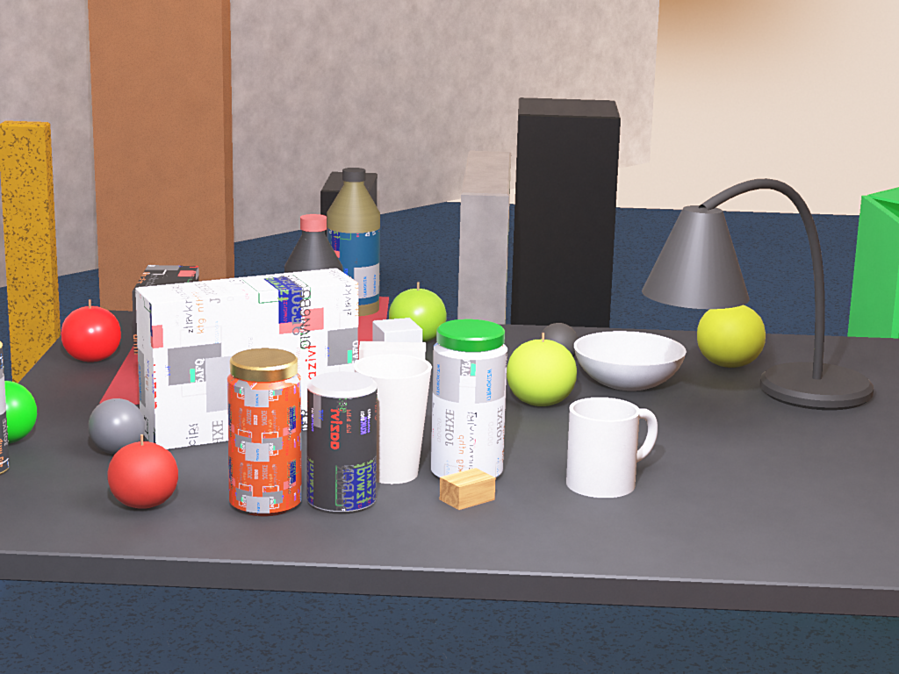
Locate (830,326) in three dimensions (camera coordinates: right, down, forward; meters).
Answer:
(1.151, -0.031, 5.062)

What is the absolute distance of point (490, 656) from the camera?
3.037m

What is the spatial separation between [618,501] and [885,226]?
67.68 inches

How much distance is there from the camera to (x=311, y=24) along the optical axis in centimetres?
588.9

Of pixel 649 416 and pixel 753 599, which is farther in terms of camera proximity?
pixel 649 416

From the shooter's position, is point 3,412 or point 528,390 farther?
point 528,390

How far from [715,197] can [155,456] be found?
0.620 meters

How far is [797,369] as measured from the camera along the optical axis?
1960 mm

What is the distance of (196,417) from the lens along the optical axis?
172.1cm

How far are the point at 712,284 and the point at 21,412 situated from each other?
71.0cm

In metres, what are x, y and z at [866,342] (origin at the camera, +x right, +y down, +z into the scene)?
(0.531, 0.007, 2.129)

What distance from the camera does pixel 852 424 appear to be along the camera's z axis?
1.840 metres

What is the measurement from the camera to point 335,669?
2.977 m

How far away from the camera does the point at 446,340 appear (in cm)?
160.8

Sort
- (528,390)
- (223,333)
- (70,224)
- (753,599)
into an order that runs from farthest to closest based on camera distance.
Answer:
(70,224)
(528,390)
(223,333)
(753,599)

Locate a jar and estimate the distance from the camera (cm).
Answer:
(469,397), 161.2 cm

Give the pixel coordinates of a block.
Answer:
(467, 488)

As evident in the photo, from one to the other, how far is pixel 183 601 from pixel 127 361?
4.349 feet

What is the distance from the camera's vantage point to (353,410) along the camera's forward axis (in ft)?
5.052
